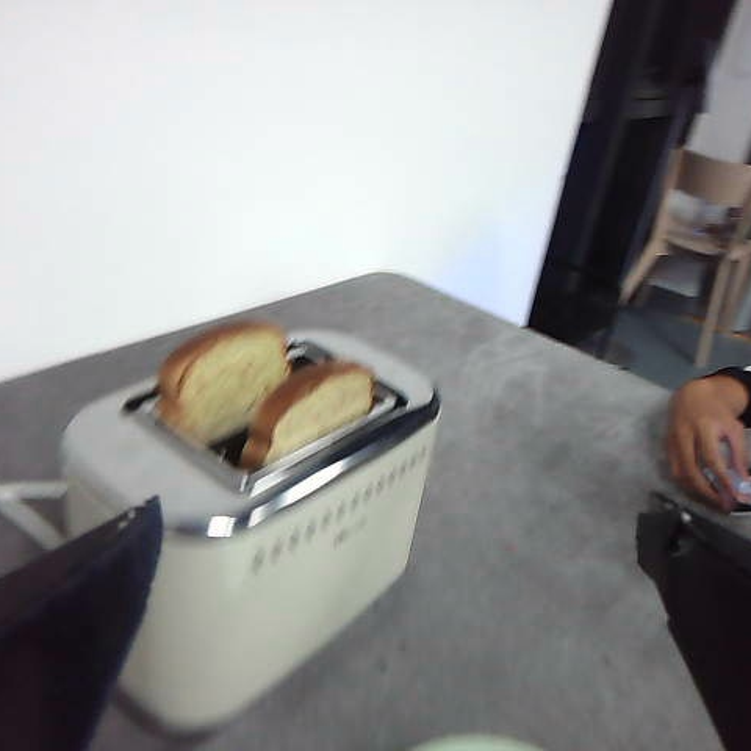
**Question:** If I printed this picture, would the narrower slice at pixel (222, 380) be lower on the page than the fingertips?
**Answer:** No.

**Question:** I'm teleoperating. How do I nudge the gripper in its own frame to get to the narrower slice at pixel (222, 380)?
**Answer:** It's 122 mm to the left, 98 mm down and 331 mm forward.

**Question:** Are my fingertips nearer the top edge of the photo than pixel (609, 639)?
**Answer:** Yes.

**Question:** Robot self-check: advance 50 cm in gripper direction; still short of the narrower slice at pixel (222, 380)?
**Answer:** No.

